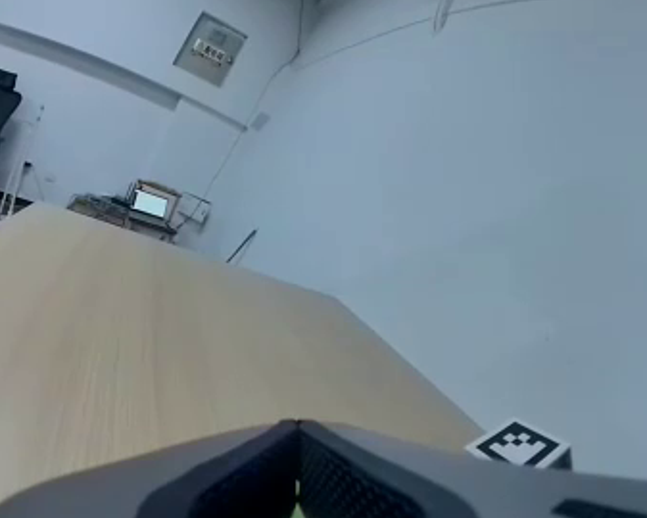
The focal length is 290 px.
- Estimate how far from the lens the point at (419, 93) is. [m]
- 1.118 metres
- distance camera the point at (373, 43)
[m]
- 1.506 metres
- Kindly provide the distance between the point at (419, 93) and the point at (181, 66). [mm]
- 2100 millimetres
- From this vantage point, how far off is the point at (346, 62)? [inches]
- 65.8 inches
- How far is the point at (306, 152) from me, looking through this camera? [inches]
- 66.0 inches
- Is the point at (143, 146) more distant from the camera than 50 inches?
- yes
